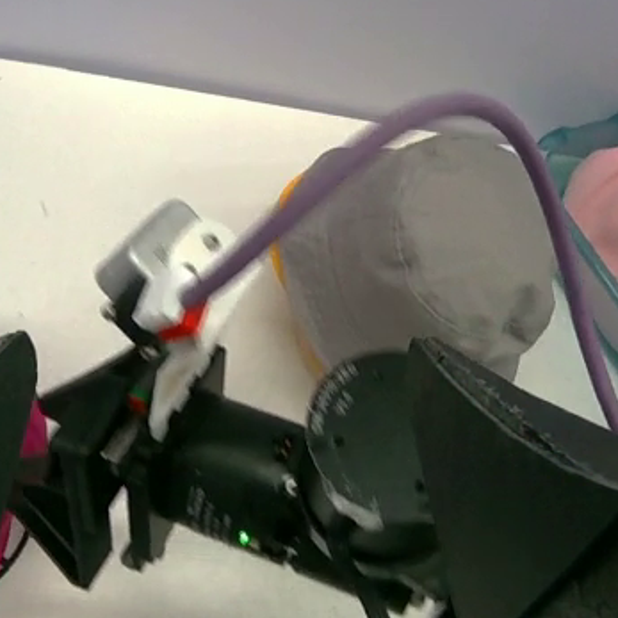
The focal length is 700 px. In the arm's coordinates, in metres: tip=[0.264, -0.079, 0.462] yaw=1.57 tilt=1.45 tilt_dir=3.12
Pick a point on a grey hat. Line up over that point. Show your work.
Grey hat: at (431, 244)
Spot straight below the gripper: (161, 510)
Offset right in the image ≈ 0.169 m
Offset up in the image ≈ 0.196 m
Image right, in the arm's axes = (cos(yaw), sin(yaw)) = (cos(1.57), sin(1.57)) = (0.001, 1.000)
Image up, in the arm's axes = (-sin(yaw), cos(yaw)) = (-1.000, 0.001)
Move = offset right · image right + offset up · image up = 0.169 · (0.001, 1.000) + 0.196 · (-1.000, 0.001) = (-0.196, 0.169) m
Target = tip + move = (0.264, -0.079) + (-0.196, 0.169) = (0.068, 0.090) m
Distance to move = √((-0.196)² + 0.169²) = 0.259 m
Lined up before the move (within 0.02 m)? 0.259 ≥ 0.02, so no
